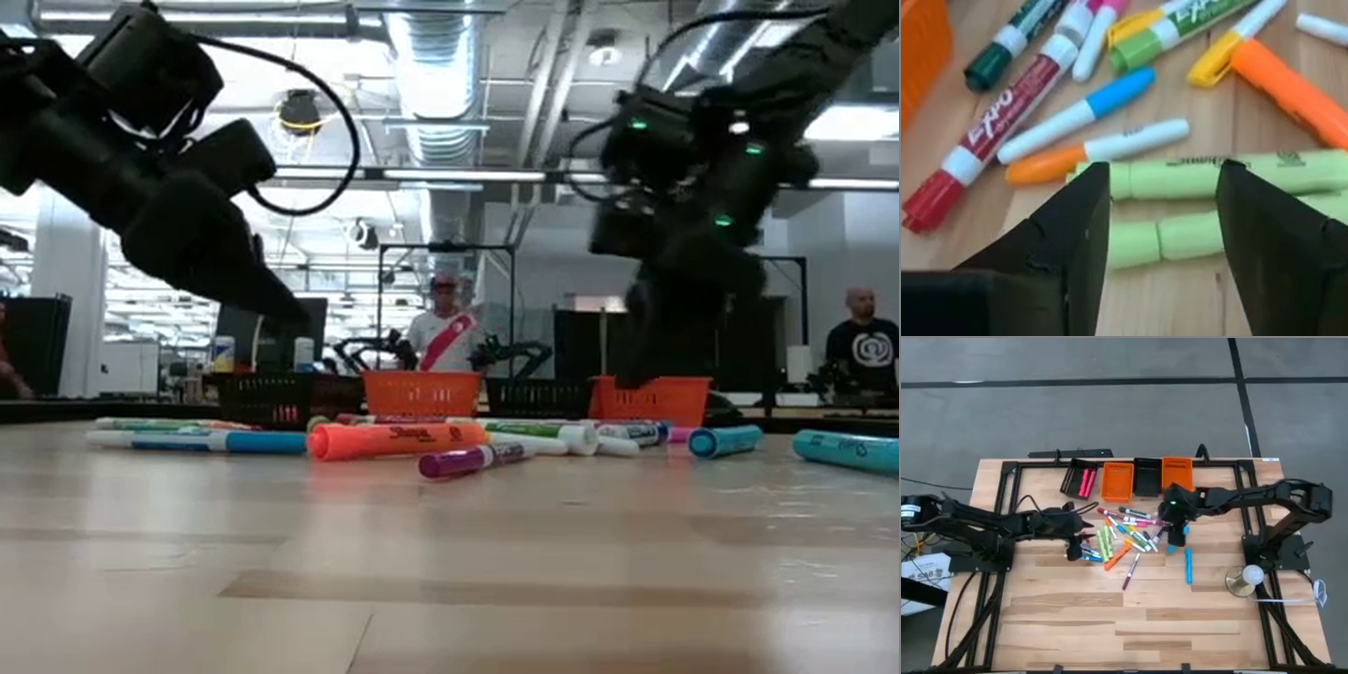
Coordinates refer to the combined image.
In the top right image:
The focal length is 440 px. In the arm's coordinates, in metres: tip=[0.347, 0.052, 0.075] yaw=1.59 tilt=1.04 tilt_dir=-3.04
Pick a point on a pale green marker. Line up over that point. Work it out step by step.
Pale green marker: at (1287, 172)
Spot straight below the gripper: (1182, 291)
Offset right in the image ≈ 0.047 m
Offset up in the image ≈ 0.040 m
Image right, in the arm's axes = (cos(yaw), sin(yaw)) = (cos(1.59), sin(1.59)) = (-0.019, 1.000)
Image up, in the arm's axes = (-sin(yaw), cos(yaw)) = (-1.000, -0.019)
Move = offset right × image right + offset up × image up = 0.047 × (-0.019, 1.000) + 0.040 × (-1.000, -0.019) = (-0.041, 0.046) m
New position = tip + move = (0.347, 0.052) + (-0.041, 0.046) = (0.306, 0.098) m
Distance to move = √((-0.041)² + 0.046²) = 0.062 m
Lined up before the move (within 0.02 m)? 0.062 ≥ 0.02, so no
